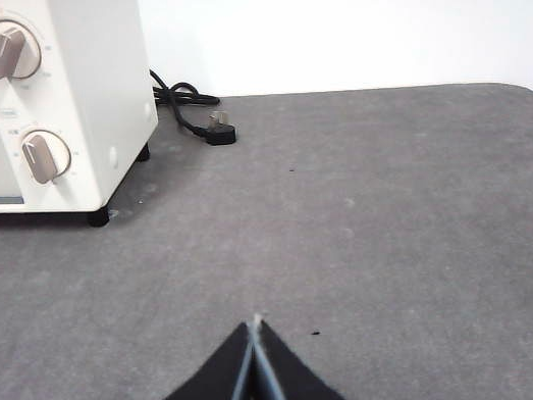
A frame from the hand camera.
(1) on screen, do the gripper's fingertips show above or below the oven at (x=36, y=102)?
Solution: below
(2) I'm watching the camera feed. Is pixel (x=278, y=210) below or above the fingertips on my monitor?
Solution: above
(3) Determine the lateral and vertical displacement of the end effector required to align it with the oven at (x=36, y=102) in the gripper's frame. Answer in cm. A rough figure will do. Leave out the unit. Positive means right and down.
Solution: -15, -5
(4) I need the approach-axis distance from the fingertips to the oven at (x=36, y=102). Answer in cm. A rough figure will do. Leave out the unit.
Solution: 22
